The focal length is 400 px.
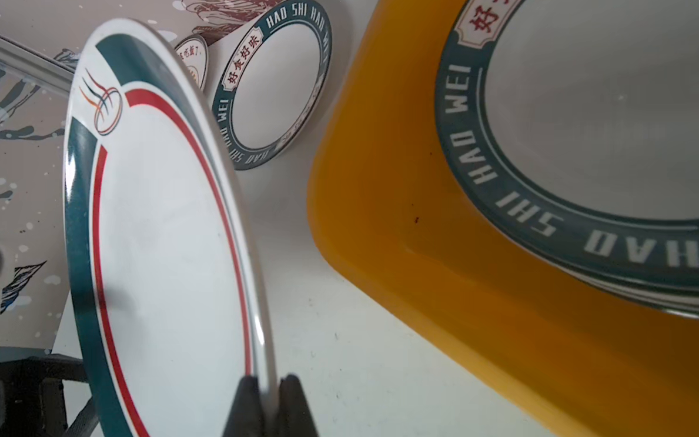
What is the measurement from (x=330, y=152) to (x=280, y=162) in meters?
0.145

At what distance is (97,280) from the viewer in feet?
0.623

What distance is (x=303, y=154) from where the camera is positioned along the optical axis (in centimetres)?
35.2

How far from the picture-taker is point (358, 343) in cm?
27.8

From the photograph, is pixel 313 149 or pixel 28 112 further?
pixel 28 112

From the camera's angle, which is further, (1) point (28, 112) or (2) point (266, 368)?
(1) point (28, 112)

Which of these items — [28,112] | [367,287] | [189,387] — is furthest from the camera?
[28,112]

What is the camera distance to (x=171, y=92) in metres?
0.110

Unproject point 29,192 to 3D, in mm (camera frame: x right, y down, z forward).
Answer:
(-584, -39, 626)

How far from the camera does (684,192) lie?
0.163m

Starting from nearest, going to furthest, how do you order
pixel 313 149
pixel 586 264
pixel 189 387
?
1. pixel 189 387
2. pixel 586 264
3. pixel 313 149

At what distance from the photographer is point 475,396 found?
0.232m

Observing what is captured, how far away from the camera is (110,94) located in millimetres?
144

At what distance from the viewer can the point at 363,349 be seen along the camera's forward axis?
0.901 ft

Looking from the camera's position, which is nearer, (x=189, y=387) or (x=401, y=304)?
(x=189, y=387)

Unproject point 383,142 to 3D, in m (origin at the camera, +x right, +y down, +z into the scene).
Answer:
(0.020, -0.047, 0.261)

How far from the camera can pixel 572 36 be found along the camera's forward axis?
194 millimetres

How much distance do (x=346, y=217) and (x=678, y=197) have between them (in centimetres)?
13.7

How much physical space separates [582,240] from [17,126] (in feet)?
2.715

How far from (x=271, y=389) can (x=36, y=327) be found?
2.613 feet

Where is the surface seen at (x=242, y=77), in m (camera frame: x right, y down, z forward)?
(-0.124, -0.153, 0.433)

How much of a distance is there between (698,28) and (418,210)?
0.480ft

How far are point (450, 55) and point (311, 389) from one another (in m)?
0.221
